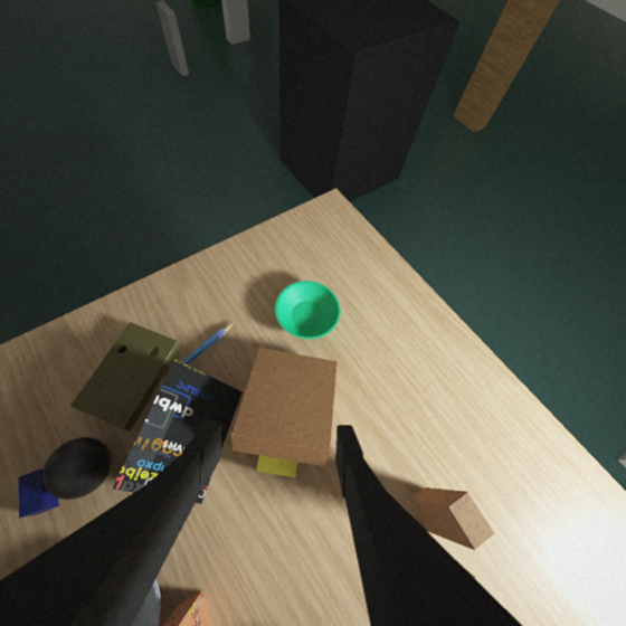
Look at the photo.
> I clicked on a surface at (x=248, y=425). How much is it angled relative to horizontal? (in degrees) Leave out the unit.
20
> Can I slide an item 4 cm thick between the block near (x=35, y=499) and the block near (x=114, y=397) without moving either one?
yes
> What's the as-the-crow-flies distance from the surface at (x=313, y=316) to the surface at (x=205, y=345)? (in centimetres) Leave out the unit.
17
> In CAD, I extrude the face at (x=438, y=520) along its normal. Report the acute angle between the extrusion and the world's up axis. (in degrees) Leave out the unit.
90
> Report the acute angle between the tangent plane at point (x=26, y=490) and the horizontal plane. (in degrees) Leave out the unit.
0
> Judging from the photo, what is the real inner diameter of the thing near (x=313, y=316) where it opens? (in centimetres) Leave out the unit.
10
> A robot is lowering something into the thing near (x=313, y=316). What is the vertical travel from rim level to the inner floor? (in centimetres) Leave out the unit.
2
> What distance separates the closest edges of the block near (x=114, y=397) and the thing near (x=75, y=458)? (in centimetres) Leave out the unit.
2
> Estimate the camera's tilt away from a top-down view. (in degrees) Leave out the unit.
27
